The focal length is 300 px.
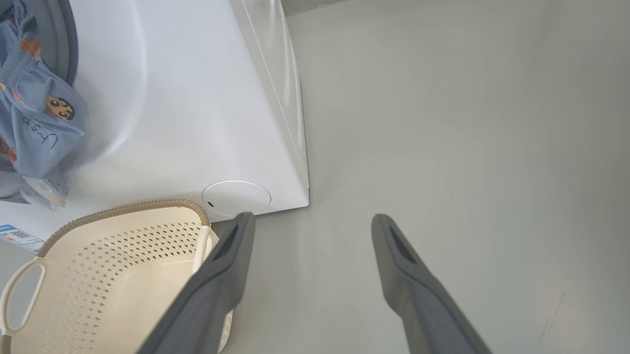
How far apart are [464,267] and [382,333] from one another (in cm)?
14.1

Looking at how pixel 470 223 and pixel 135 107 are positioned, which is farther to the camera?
pixel 470 223

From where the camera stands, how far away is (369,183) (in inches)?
19.91

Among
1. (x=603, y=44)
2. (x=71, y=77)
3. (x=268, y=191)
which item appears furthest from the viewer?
(x=603, y=44)

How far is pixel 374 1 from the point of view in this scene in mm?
899

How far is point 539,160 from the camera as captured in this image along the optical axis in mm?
466

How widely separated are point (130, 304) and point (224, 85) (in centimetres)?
42.0

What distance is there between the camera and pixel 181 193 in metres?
0.423

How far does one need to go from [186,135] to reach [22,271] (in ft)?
1.023

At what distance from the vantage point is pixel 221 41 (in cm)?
25.4

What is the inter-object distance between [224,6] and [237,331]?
400mm

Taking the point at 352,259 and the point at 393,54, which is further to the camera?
the point at 393,54

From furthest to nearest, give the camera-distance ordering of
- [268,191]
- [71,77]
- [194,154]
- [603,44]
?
[603,44] → [268,191] → [194,154] → [71,77]

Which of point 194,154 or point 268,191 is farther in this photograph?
point 268,191

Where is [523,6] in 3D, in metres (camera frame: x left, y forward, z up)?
(-0.519, 0.721, 0.423)

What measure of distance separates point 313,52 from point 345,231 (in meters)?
0.536

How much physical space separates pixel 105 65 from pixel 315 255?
356 millimetres

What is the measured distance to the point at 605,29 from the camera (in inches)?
24.14

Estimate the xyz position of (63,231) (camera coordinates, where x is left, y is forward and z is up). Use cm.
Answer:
(37.4, 41.3, -8.1)

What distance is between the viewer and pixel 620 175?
424 mm

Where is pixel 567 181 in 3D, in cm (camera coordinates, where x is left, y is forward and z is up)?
(-37.3, 43.7, -0.7)

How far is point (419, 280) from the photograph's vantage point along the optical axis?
0.236ft

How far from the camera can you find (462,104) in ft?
1.872
